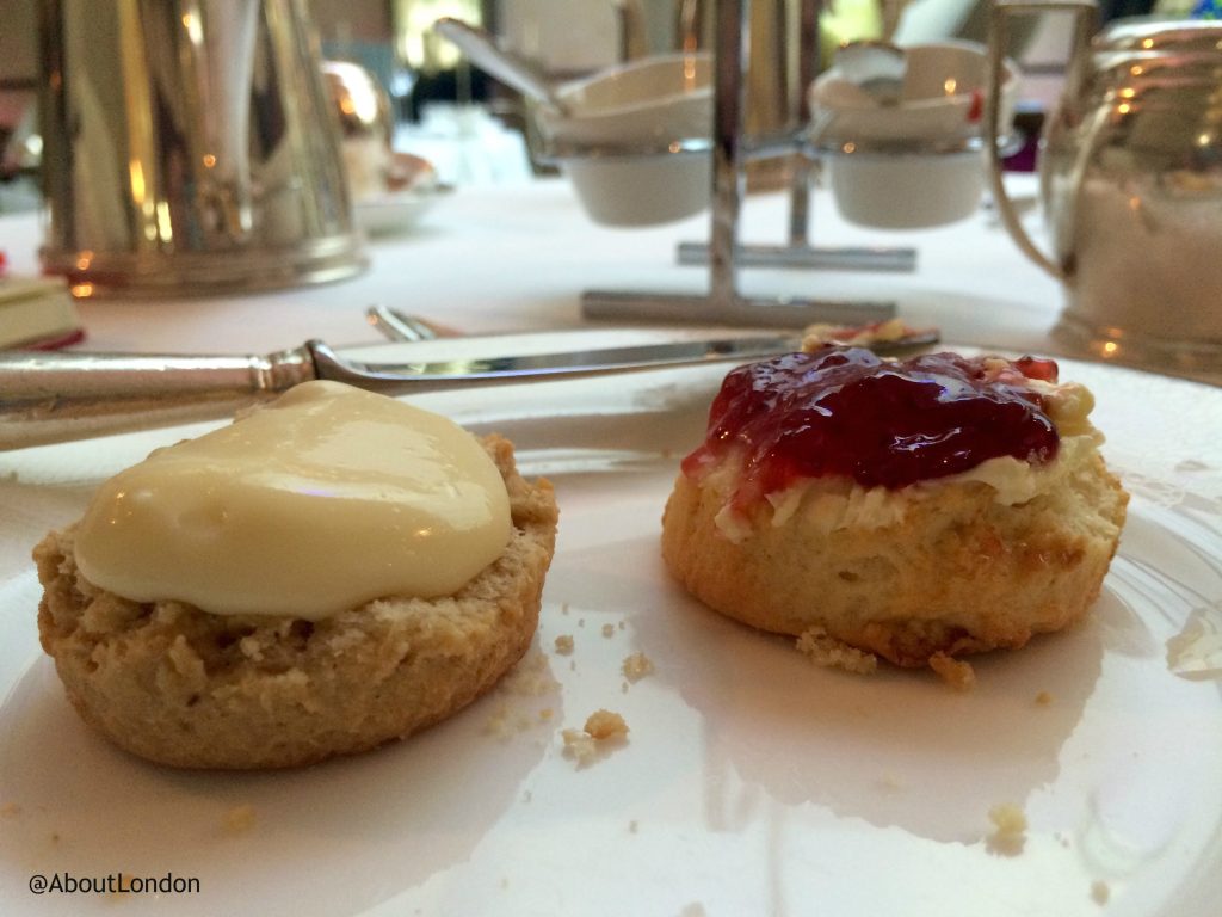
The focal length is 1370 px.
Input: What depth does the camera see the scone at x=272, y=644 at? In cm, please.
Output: 15
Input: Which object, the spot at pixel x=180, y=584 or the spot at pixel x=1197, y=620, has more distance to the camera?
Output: spot at pixel x=1197, y=620
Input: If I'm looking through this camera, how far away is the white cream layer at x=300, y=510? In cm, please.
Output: 15
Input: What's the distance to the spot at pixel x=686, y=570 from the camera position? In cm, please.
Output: 19
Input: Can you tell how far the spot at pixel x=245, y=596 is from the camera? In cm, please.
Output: 15
